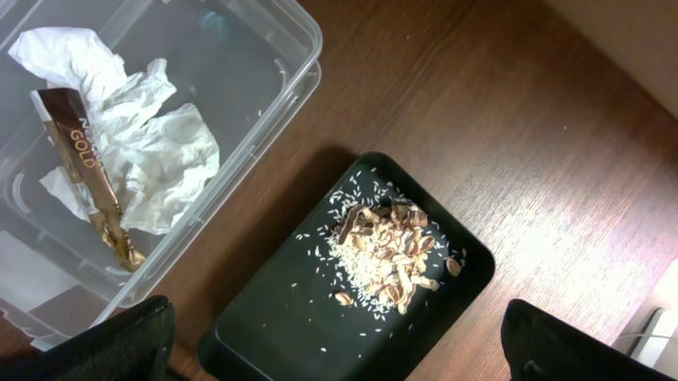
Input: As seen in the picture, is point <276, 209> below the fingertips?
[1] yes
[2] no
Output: [2] no
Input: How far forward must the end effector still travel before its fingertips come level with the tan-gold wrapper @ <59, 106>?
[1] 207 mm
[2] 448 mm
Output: [1] 207 mm
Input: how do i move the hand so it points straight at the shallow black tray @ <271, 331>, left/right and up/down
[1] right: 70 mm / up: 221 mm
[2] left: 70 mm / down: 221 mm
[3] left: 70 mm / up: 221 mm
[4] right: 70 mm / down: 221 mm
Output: [2] left: 70 mm / down: 221 mm
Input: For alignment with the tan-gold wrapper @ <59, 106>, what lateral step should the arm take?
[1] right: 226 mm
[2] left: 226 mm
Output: [2] left: 226 mm
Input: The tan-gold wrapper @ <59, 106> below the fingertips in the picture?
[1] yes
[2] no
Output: [2] no
